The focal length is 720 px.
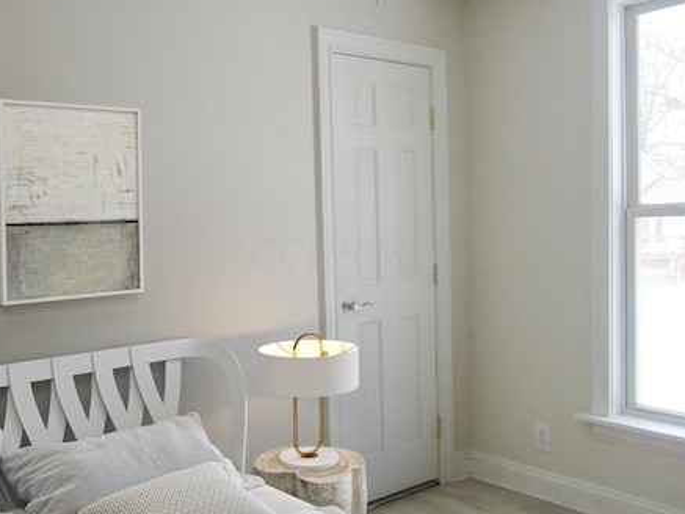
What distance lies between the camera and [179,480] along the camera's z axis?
7.11ft

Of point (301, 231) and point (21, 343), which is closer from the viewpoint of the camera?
point (21, 343)

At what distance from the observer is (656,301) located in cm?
327

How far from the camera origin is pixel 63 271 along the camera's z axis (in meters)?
2.59

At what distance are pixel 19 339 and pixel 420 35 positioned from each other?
2.43m

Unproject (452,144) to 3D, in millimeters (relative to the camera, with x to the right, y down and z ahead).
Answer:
(598, -610, 3888)

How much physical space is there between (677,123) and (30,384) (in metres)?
2.84

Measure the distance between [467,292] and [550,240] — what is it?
2.00 feet

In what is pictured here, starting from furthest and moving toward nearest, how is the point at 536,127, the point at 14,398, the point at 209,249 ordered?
1. the point at 536,127
2. the point at 209,249
3. the point at 14,398

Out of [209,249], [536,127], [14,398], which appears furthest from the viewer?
[536,127]

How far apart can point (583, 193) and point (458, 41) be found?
45.1 inches

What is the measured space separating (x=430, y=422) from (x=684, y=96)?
2.02m

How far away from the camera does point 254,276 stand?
3.14 metres

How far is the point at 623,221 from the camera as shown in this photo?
3332 millimetres

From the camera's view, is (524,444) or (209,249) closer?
(209,249)

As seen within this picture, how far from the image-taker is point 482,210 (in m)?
3.91

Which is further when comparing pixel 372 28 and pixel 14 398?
pixel 372 28

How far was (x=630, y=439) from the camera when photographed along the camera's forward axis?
3253mm

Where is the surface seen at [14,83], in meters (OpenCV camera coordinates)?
(-1.14, -0.60, 2.50)

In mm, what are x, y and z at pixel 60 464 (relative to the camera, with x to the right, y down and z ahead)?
(-868, 639, 2224)

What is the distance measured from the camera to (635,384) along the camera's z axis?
11.0 feet

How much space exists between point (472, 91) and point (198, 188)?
1745mm

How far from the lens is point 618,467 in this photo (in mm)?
3321
